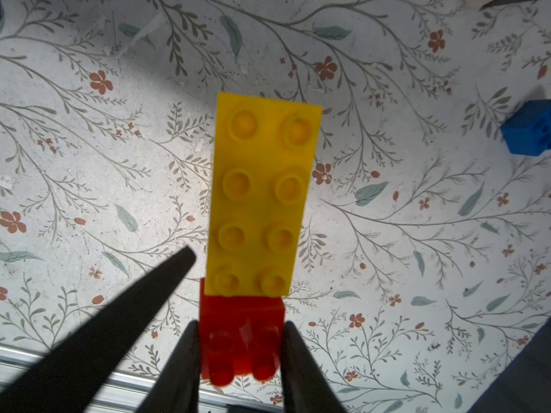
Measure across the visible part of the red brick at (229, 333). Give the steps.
True size ≈ 3.0 cm
Opposite edges: (199, 332), (281, 335)
Size in the image = sqrt((281 - 199)^2 + (335 - 332)^2) = 82 px
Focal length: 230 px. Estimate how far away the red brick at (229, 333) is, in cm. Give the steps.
Depth = focal length * true size / size in the image = 230 * 3.0 / 82 = 8.4 cm
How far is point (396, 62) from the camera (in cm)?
18.2
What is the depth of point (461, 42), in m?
0.184
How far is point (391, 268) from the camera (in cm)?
24.1
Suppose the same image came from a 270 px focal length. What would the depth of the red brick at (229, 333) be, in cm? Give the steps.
Depth = focal length * true size / size in the image = 270 * 3.0 / 82 = 9.9 cm
